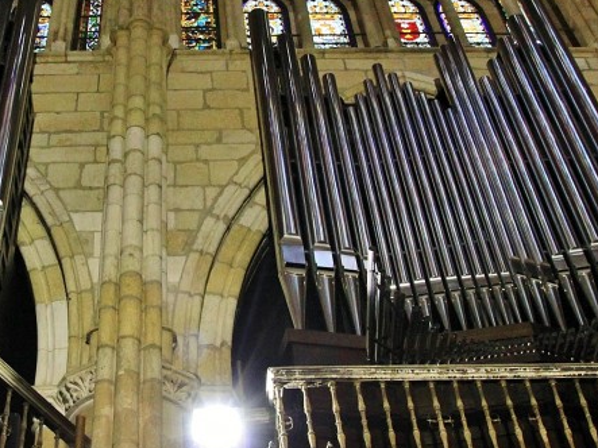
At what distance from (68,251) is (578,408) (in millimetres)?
3962

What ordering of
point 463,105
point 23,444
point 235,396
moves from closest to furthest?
point 23,444 < point 235,396 < point 463,105

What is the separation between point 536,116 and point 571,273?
72.1 inches

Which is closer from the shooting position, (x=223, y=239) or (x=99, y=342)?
(x=99, y=342)

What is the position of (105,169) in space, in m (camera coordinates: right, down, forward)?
(-1.61, -0.45, 8.75)

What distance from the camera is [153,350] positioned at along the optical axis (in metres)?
7.23

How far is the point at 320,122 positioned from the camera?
8.76 meters

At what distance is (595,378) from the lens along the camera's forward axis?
6668 mm

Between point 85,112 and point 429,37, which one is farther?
point 429,37

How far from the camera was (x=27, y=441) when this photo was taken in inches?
254

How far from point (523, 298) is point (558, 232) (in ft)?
2.49

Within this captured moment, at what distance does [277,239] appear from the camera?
7.61 metres

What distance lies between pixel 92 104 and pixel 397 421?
15.7 feet

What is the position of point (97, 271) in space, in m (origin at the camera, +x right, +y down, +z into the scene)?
(-1.54, 0.38, 8.09)

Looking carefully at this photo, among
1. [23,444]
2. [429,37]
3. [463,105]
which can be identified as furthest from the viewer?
[429,37]

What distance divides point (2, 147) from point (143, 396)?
7.00 feet

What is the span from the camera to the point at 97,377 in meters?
7.03

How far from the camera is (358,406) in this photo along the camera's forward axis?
20.4 feet

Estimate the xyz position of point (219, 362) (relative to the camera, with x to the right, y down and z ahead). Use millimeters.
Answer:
(-590, 1012, 7877)

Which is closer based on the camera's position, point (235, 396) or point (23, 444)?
point (23, 444)

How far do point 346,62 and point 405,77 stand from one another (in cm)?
69

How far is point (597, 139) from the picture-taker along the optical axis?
8.78m

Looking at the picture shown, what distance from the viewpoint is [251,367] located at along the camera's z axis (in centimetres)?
1000
